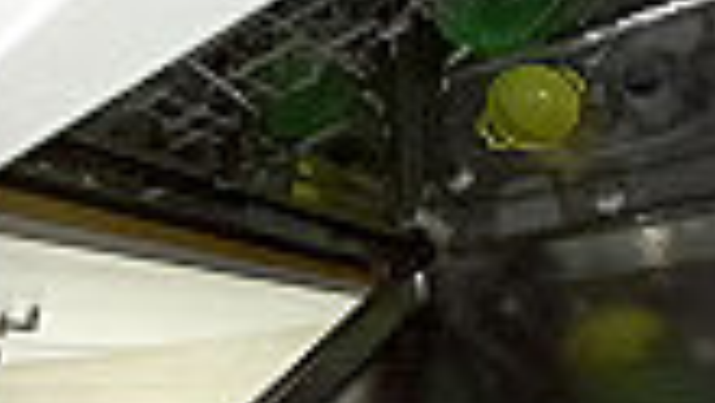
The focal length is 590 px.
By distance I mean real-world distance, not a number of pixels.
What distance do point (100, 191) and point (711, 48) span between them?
59.9 cm

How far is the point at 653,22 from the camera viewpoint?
0.620m

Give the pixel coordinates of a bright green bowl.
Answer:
(503, 9)

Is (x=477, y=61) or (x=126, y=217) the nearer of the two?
(x=126, y=217)

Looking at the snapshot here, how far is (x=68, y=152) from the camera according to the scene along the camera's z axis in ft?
1.525

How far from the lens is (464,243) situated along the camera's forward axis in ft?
2.348

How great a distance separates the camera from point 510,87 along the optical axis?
2.180ft

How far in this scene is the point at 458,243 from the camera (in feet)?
2.366

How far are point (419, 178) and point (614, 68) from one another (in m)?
0.263

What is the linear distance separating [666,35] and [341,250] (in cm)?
42.6

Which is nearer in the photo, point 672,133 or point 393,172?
point 672,133

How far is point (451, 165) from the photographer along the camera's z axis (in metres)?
0.752

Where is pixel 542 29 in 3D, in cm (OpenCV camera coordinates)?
(22.2, -20.7, 68.3)

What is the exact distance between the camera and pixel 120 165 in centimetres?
49.6

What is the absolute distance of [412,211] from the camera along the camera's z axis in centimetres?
73.2

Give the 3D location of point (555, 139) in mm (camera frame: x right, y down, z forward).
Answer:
(229, -71, 662)
